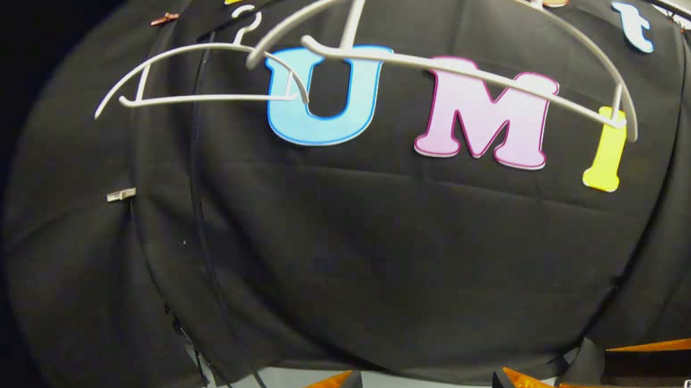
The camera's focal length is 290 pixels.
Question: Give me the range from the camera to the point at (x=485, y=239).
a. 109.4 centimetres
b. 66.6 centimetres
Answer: b.

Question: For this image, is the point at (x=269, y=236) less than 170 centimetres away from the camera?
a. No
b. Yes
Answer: b.

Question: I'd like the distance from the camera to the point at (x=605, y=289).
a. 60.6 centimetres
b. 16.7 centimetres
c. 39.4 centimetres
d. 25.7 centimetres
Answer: a.

